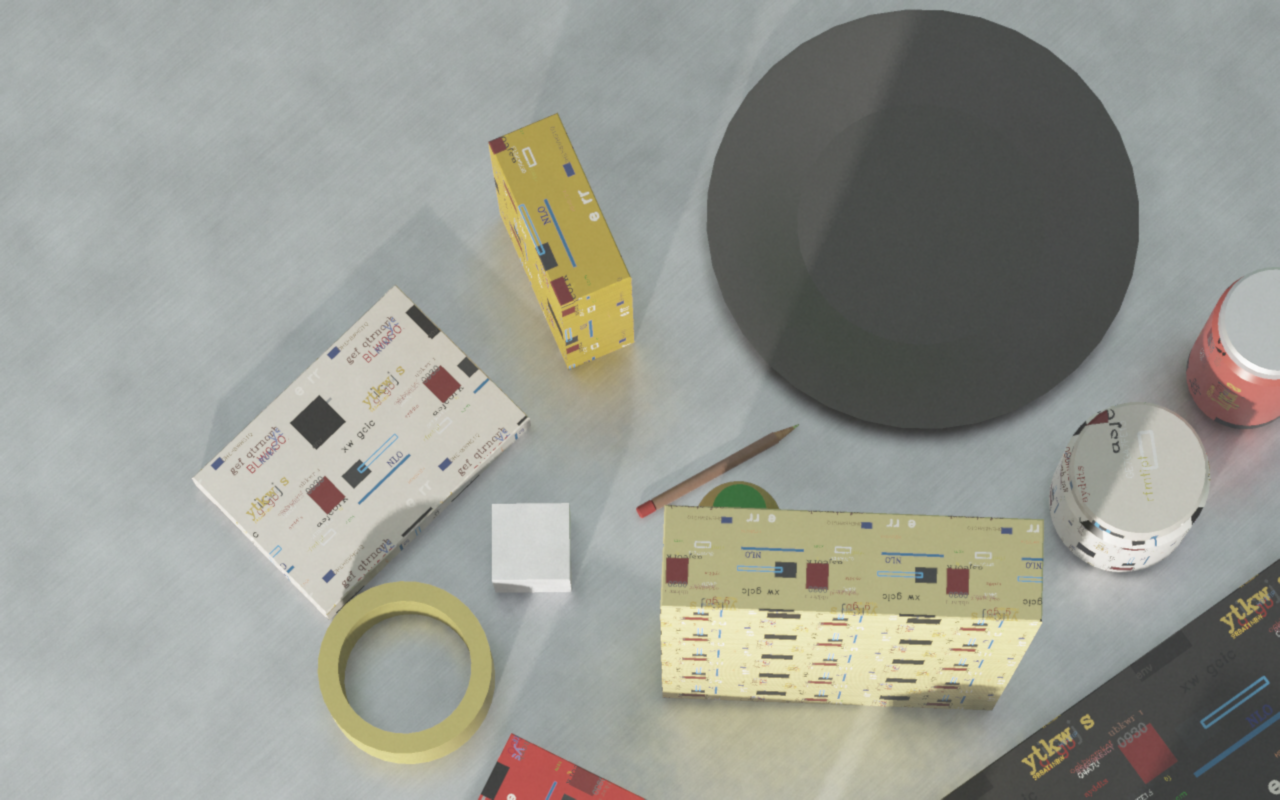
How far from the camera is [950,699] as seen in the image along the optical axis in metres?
2.328

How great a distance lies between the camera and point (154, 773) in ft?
7.752

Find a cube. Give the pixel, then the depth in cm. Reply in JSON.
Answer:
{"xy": [531, 547], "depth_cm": 234.4}

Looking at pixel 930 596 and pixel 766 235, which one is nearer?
pixel 930 596

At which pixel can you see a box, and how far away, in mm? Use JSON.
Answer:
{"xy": [563, 241], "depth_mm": 2259}

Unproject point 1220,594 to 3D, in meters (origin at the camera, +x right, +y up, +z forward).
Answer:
(0.338, -0.113, 2.379)

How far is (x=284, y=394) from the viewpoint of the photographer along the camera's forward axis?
2384mm

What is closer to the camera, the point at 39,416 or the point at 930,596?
the point at 930,596

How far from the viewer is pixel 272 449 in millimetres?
2377

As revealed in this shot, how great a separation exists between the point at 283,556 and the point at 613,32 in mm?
375

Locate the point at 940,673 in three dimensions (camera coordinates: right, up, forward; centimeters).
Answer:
(16.4, -14.9, 223.0)

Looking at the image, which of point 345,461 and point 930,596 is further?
point 345,461

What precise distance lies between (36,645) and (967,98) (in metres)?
0.637

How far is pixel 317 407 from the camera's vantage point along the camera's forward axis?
93.80 inches

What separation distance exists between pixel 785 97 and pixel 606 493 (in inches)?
10.21

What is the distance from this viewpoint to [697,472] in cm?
239.7

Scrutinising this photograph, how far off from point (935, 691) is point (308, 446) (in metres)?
0.392

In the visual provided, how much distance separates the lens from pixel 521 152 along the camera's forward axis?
7.449 feet

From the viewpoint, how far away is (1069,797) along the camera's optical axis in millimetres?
2297
